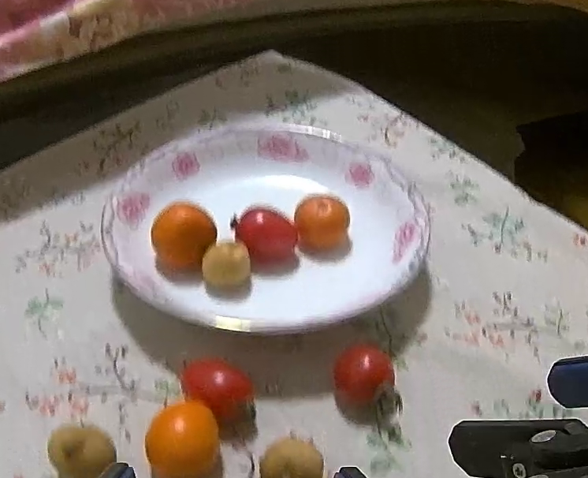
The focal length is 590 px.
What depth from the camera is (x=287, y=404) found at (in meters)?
0.271

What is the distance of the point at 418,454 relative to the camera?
25.3 cm

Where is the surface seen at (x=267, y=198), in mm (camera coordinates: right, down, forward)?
(-17, -26, 380)

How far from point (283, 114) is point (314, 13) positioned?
0.357ft

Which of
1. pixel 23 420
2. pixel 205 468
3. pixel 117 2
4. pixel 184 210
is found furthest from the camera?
pixel 117 2

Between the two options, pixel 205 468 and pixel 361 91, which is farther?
pixel 361 91

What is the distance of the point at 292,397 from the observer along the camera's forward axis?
275 millimetres

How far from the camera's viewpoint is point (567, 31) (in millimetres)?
730

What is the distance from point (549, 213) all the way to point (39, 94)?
37.2cm

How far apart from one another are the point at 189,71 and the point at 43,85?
0.115m

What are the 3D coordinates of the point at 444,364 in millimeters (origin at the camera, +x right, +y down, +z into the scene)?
(79, 63, 293)

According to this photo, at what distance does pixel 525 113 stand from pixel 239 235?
59.0 cm

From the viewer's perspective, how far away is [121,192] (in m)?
0.341

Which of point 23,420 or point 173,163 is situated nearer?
point 23,420

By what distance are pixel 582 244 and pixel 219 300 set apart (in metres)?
0.249

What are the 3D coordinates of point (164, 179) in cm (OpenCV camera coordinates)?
(-8.2, -3.9, 37.0)

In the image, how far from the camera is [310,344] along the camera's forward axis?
0.301 meters

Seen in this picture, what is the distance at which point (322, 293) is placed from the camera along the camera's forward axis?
0.321m

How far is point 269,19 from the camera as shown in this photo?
484 mm

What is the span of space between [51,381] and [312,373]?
131 millimetres

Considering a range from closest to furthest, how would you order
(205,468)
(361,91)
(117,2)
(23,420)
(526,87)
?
(205,468) < (23,420) < (117,2) < (361,91) < (526,87)

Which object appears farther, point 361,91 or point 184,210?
point 361,91

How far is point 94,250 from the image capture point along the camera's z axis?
348 mm
